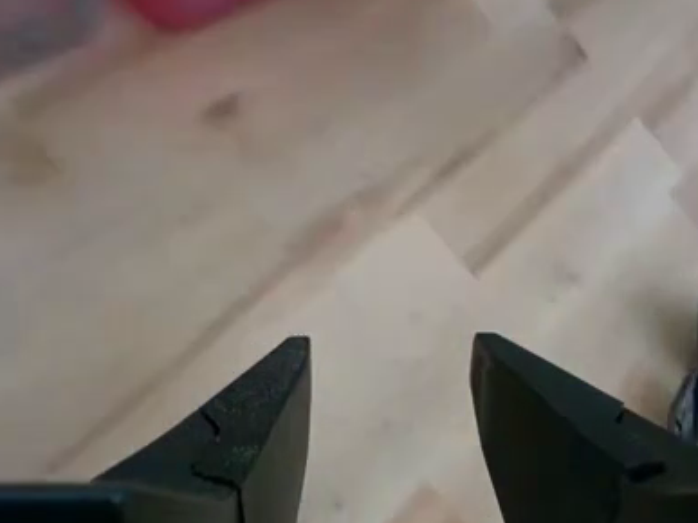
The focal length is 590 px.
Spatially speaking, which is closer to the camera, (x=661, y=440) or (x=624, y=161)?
(x=661, y=440)

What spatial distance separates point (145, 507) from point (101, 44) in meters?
0.241

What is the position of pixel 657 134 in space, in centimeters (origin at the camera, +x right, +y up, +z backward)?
(17.8, 7.4, -33.7)

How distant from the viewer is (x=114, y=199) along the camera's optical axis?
0.730ft

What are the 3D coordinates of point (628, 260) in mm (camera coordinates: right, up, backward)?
(146, 1, -306)

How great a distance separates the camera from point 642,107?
33.9cm

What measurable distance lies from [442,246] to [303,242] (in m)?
0.066

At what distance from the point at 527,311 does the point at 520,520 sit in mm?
199

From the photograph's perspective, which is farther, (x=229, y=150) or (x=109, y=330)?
(x=229, y=150)

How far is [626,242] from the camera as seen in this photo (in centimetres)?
30.8

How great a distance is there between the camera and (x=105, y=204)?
221 mm

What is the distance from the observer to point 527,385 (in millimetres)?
82

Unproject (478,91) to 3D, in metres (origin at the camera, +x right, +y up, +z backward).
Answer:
(0.066, 0.088, -0.299)

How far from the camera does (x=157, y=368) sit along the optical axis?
213 millimetres

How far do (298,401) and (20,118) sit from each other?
191mm

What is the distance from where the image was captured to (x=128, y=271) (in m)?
0.218

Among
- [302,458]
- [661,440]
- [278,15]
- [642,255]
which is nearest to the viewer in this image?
[661,440]

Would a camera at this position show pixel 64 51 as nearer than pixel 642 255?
Yes

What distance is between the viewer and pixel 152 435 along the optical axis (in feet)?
0.678

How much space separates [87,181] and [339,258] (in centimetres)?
10.4

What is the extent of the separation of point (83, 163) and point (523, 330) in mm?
202

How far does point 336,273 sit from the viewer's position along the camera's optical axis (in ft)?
0.810

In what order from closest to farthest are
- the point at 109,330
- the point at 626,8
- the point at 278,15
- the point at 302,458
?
the point at 302,458 < the point at 109,330 < the point at 278,15 < the point at 626,8
